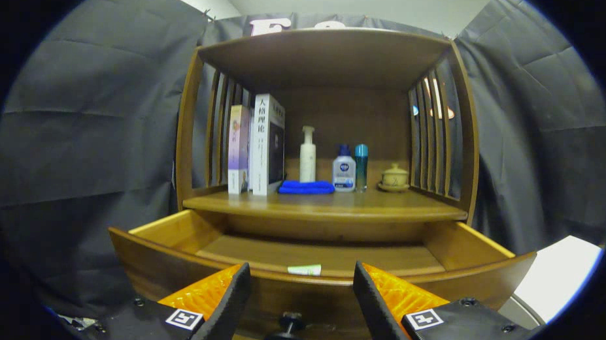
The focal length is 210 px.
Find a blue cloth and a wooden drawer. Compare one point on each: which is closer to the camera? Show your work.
Blue cloth: pixel (291, 187), depth ≈ 51.6 cm
Wooden drawer: pixel (189, 244), depth ≈ 35.1 cm
Depths: 35.1 < 51.6
Answer: wooden drawer
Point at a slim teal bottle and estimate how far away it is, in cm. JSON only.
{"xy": [361, 149], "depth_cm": 54.9}
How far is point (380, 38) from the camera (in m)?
0.317
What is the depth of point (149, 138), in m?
0.750
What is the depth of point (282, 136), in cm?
59.7
